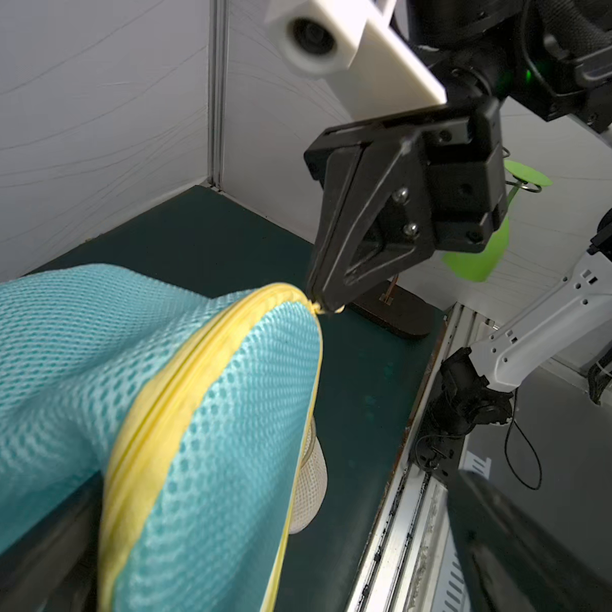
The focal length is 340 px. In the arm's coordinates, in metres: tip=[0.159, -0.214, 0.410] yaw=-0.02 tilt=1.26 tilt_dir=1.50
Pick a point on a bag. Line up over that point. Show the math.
Bag: at (25, 398)
Going straight down, the gripper lands: below the picture
Offset right in the picture ≈ -0.074 m
Offset up in the picture ≈ 0.017 m
Picture right, in the arm's axes = (cos(yaw), sin(yaw)) = (cos(-0.02), sin(-0.02)) = (1.000, -0.020)
Picture up, in the arm's axes = (-sin(yaw), cos(yaw)) = (0.020, 1.000)
Move = offset right · picture right + offset up · picture up = -0.074 · (1.000, -0.020) + 0.017 · (0.020, 1.000) = (-0.074, 0.018) m
Goal = tip + move = (0.159, -0.214) + (-0.074, 0.018) = (0.085, -0.196) m
Distance to move = √((-0.074)² + 0.018²) = 0.076 m
Already lined up (within 0.02 m)? 0.076 ≥ 0.02, so no
